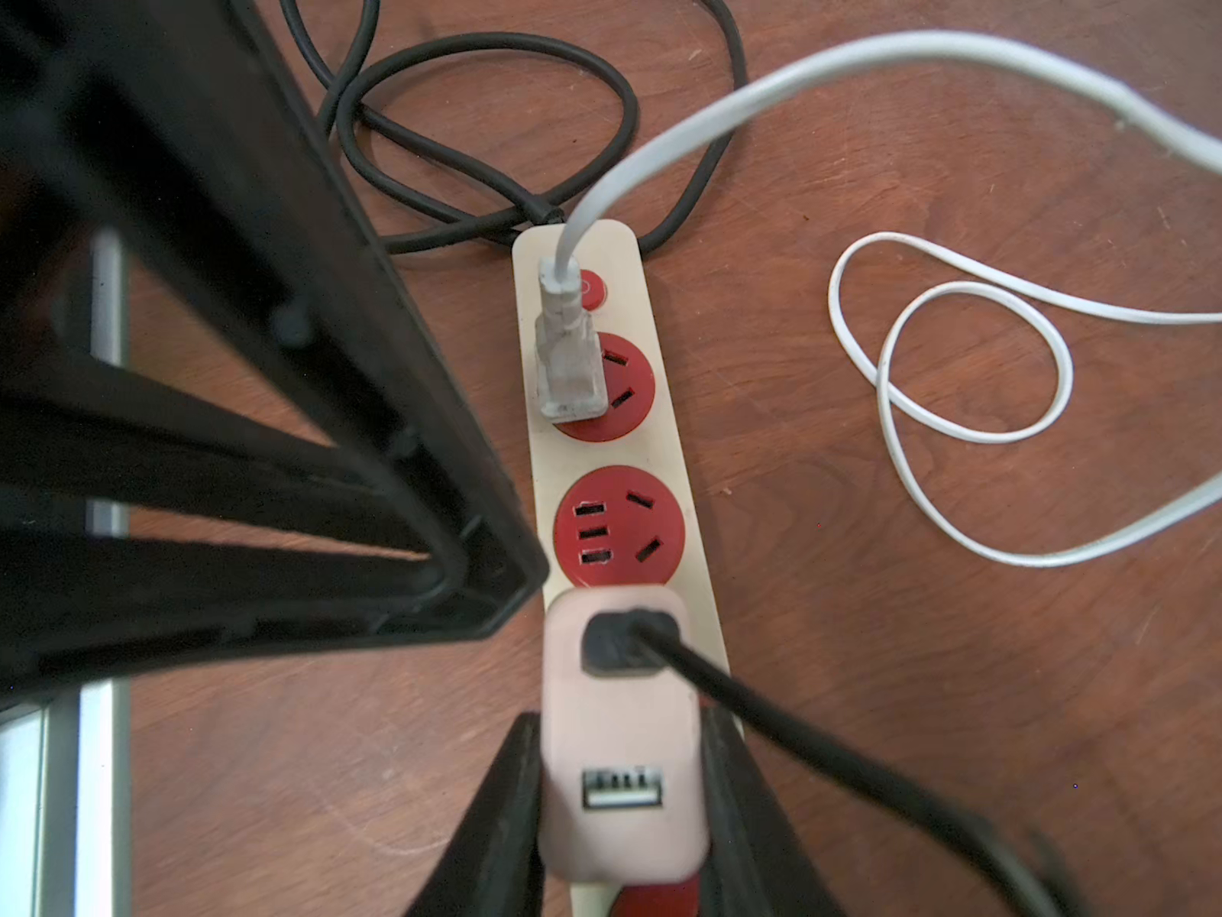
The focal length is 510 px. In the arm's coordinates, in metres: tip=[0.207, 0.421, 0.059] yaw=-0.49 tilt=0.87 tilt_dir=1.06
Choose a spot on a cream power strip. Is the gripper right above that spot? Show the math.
Cream power strip: at (612, 533)
Where the gripper would land: (629, 744)
Gap right in the image ~ -0.004 m
Gap up in the image ~ 0.046 m
Image right, in the arm's axes = (cos(yaw), sin(yaw)) = (cos(-0.49), sin(-0.49)) = (0.882, -0.471)
Image up, in the arm's axes = (-sin(yaw), cos(yaw)) = (0.471, 0.882)
Move = gap right * image right + gap up * image up = -0.004 * (0.882, -0.471) + 0.046 * (0.471, 0.882) = (0.018, 0.042) m
New position = tip + move = (0.207, 0.421) + (0.018, 0.042) = (0.225, 0.463) m
Length of the move = sqrt(0.018**2 + 0.042**2) = 0.046 m
Lined up (within 0.02 m)? 0.046 >= 0.02, so no
